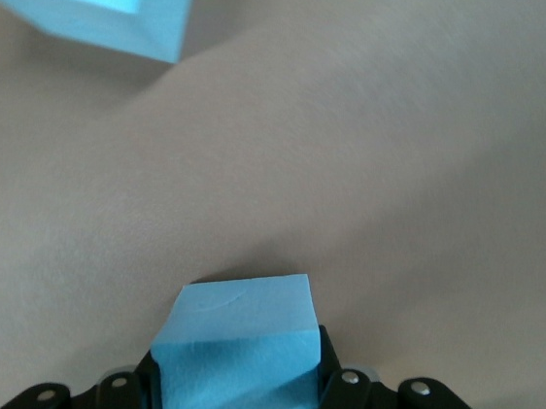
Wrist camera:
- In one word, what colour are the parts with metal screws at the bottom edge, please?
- Black
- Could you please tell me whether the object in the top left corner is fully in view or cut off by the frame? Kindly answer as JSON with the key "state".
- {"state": "cut off"}
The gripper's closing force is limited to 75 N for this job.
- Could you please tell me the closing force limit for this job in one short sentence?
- The closing force limit is 75 N.
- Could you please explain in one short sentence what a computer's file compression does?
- File compression reduces the amount of storage space a file takes up.
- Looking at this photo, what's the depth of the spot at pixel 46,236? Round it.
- 18 cm
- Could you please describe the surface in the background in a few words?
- A plain, greyish-beige surface
